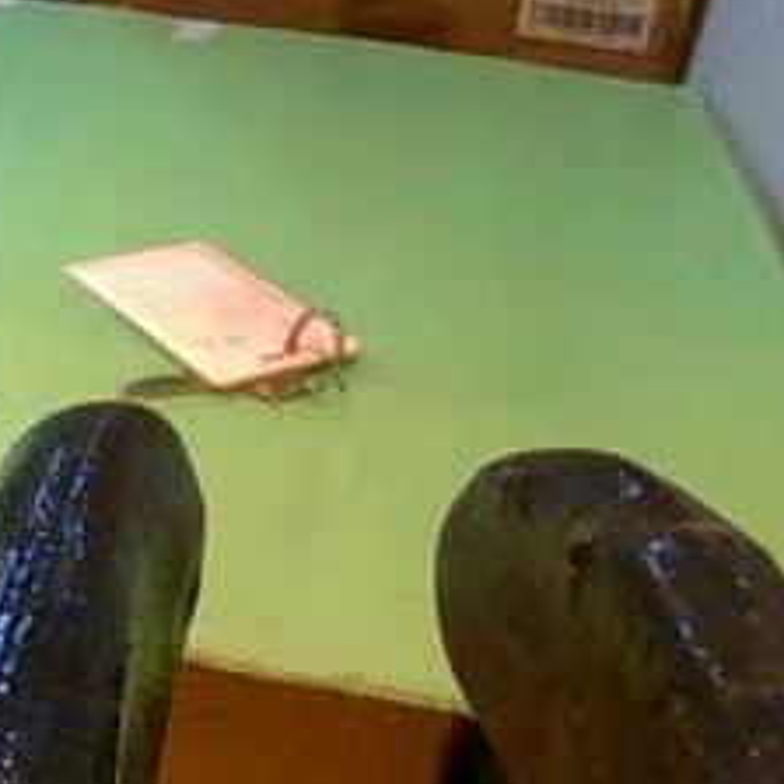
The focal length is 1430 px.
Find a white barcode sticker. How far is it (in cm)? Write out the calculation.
Location: (593, 19)
Edge pixels: (518, 5), (660, 26)
Size in the image = √((660 − 518)² + (26 − 5)²) = 144 px
True size ≈ 7.3 cm
Depth = focal length × true size / size in the image = 1430 × 7.3 / 144 = 72.5 cm
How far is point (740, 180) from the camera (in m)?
0.589
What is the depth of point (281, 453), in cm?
36.2
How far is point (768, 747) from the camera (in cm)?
6.4
